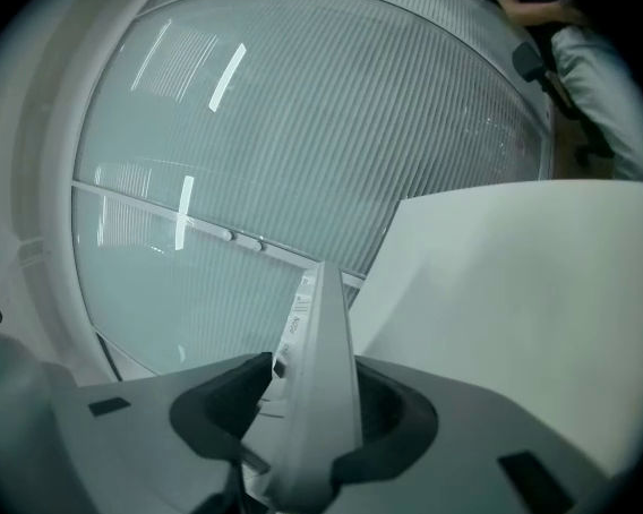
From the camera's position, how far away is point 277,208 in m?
0.409

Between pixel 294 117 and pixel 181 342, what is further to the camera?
pixel 181 342

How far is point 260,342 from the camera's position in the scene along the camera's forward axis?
518 mm

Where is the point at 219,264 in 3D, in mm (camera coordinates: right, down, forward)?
(-293, 19, 440)

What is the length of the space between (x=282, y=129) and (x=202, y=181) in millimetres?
249

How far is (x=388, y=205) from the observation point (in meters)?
0.407

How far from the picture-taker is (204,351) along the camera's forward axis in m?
0.531

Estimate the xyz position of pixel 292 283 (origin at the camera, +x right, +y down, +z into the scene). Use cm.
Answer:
(-7.9, 7.3, 45.8)

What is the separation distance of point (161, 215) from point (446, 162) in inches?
32.72

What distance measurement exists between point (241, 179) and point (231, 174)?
0.103 feet

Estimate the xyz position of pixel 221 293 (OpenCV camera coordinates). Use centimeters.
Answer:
(-30.6, 11.1, 46.5)

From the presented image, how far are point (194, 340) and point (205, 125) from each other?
2.385ft

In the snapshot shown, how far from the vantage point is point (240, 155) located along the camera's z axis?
37.1 centimetres

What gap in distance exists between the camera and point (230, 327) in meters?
0.500

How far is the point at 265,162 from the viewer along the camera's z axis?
38.0 centimetres

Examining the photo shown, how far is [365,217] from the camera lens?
16.42 inches

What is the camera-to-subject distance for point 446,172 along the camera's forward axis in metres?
0.388

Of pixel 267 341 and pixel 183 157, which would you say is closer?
pixel 183 157

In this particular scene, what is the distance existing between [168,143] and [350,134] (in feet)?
1.662

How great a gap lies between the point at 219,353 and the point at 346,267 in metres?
0.580

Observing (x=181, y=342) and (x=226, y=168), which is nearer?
(x=226, y=168)
